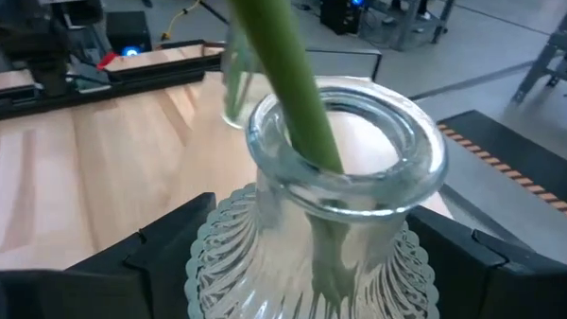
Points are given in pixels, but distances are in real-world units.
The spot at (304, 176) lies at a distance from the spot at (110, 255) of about 4.4 centimeters.
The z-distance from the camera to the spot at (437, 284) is 7.6 centimeters.
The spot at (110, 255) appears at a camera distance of 6.3 centimeters.
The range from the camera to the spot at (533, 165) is 201.3 centimeters.
